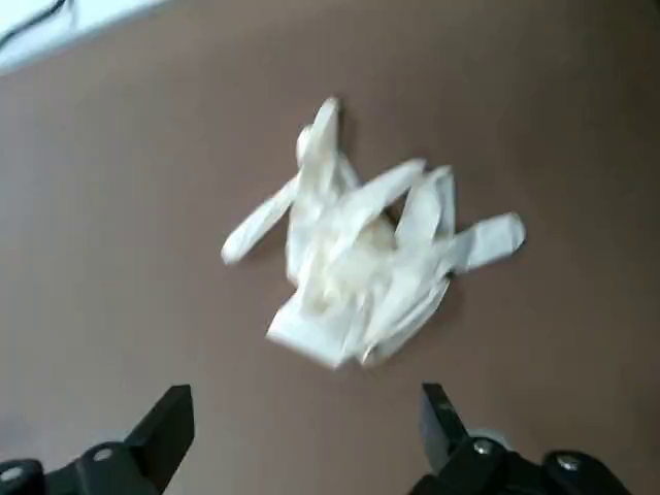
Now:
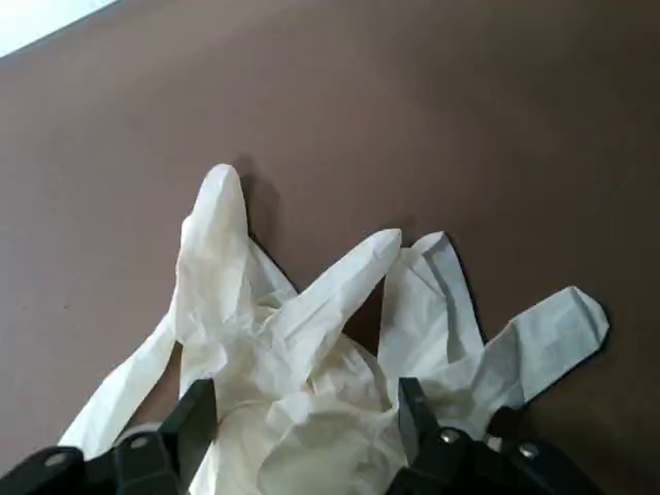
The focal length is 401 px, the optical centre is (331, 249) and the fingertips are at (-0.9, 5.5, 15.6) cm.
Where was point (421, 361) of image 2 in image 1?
[420, 235]
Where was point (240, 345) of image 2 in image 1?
[327, 208]
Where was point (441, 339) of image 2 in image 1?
[434, 226]
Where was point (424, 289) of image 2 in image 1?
[431, 197]
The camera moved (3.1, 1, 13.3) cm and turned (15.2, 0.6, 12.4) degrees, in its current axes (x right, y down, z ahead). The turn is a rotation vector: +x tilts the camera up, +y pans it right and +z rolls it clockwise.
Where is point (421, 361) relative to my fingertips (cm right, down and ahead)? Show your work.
Match in image 1: (420, 235)
Lens distortion: small
Without the rotation = (420, 235) rotated by (-15.2, -0.6, -12.4) degrees = (424, 323)
Shift in y = 323 - 361 = -38 px
Pixels from centre = 323 - 249 = 74 px
Depth = (focal length · move down - pixels from centre · move ahead) / shift = (401 · 1 - 74 · 13.3) / (-38) = (401 - 984.2) / (-38) = -583.2 / (-38) = 15.3 cm
Right of the camera = (x - centre x) · depth / focal length = (421 - 331) · 15.3 / 401 = 3.4 cm
Down from the camera = (y - centre y) · depth / focal length = (361 - 249) · 15.3 / 401 = 4.3 cm
Offset = (right, down, depth) - fingertips = (3.4, 4.3, 15.3) - (-0.9, 5.5, 15.6) = (4.3, -1.2, -0.3) cm
Would closing now pinch that exact spot? maybe
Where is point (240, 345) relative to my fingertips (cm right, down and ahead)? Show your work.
Match in image 1: (327, 208)
Lens distortion: small
Without the rotation = (327, 208) rotated by (-15.2, -0.6, -12.4) degrees = (326, 317)
Shift in x = 326 - 240 = 86 px
Pixels from centre = 326 - 331 = -5 px
Depth = (focal length · move right - pixels from centre · move ahead) / shift = (401 · 3.1 - (-5) · 13.3) / 86 = (1243.1 - (-66.5)) / 86 = 1309.6 / 86 = 15.2 cm
Right of the camera = (x - centre x) · depth / focal length = (240 - 331) · 15.2 / 401 = -3.4 cm
Down from the camera = (y - centre y) · depth / focal length = (345 - 249) · 15.2 / 401 = 3.6 cm
Offset = (right, down, depth) - fingertips = (-3.4, 3.6, 15.2) - (-0.9, 5.5, 15.6) = (-2.5, -1.9, -0.4) cm
Would closing now pinch that exact spot? no
